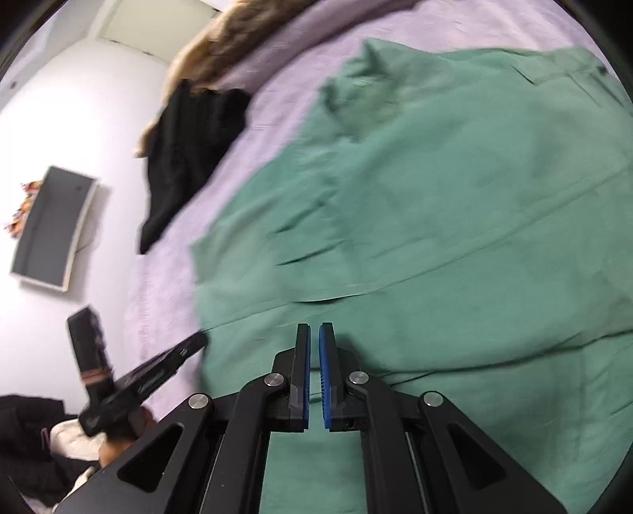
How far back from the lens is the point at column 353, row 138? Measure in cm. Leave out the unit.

15.9

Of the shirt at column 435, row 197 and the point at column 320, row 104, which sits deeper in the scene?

point at column 320, row 104

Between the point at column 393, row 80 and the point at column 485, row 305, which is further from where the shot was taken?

point at column 393, row 80

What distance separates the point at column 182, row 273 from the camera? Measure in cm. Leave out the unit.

31.0

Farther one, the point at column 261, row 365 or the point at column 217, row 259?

point at column 217, row 259

